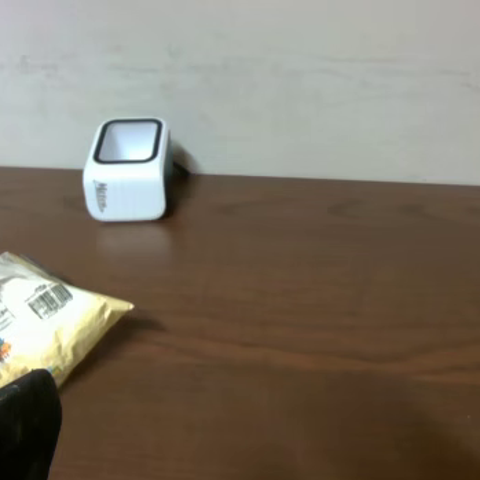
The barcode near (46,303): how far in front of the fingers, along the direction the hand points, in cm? Depth-wise, along the approach, the barcode near (46,303) lies in front of the fingers by 19.1 centimetres.
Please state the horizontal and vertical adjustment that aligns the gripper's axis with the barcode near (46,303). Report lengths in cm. To center the barcode near (46,303) on the tool axis, the gripper moves 16.3 centimetres left and 9.3 centimetres down.
